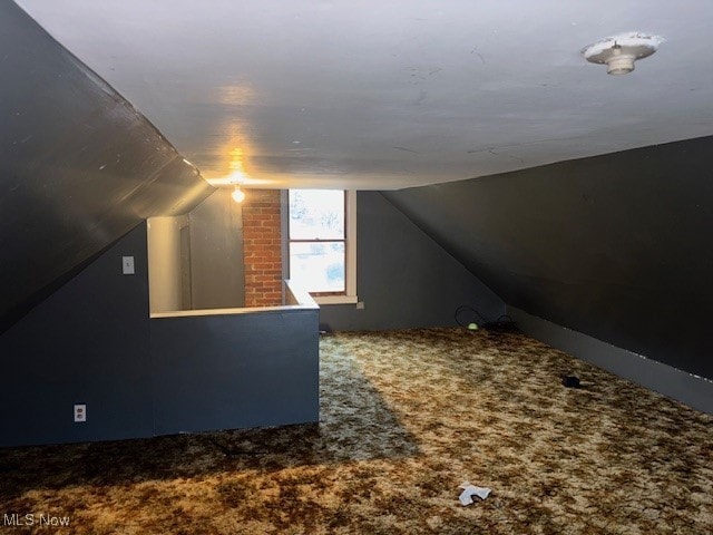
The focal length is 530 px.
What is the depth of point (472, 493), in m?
2.77
